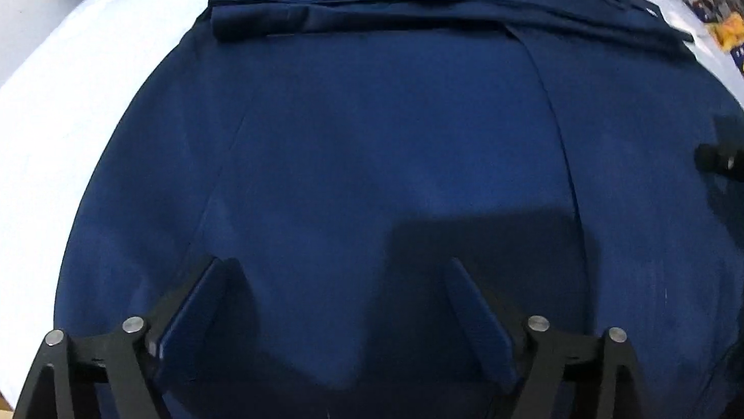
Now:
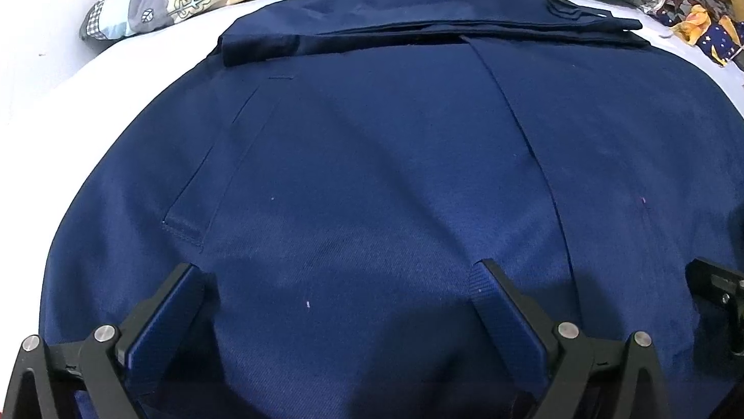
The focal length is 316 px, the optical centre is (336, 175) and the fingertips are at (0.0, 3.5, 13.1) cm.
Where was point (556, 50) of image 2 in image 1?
[606, 54]
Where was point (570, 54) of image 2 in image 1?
[620, 62]
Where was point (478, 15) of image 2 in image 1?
out of view
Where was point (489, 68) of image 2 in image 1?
[540, 75]
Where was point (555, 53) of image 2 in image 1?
[606, 59]
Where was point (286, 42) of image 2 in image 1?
[292, 16]
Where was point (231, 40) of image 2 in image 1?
[224, 12]
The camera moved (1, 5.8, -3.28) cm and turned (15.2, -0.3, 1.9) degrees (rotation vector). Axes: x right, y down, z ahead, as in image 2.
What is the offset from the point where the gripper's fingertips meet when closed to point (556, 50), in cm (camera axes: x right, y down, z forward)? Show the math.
Match in image 1: (606, 54)
Lens distortion: noticeable, but triangulation still works here
Without the rotation = (606, 54) rotated by (-15.2, 0.3, -1.9) degrees = (589, 135)
Shift in y = 135 − 50 = 85 px
Pixels from centre = 135 − 175 = -40 px
Depth = (focal length × move down − pixels from centre × move ahead) ÷ shift = (316 × 5.8 − (-40) × (-3.28)) ÷ 85 = (1832.8 − 131.2) ÷ 85 = 1701.6 ÷ 85 = 20.0 cm
Right of the camera ≈ 18.3 cm
Down from the camera ≈ -10.4 cm
From the fingertips = (right, down, depth) − fingertips = (18.3, -10.4, 20.0) − (0.0, 3.5, 13.1) = (18.3, -13.9, 6.9) cm
Would closing now pinch that exact spot? no
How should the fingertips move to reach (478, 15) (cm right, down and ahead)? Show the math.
Match in image 1: out of view, so can't triangulate
Depth by eye ≈ 24.9 cm
Right of the camera ≈ 13.4 cm
Down from the camera ≈ -15.0 cm
From the fingertips = (right, down, depth) − fingertips = (13.4, -15.0, 24.9) − (0.0, 3.5, 13.1) = (13.4, -18.5, 11.8) cm
Would closing now pinch that exact spot? no
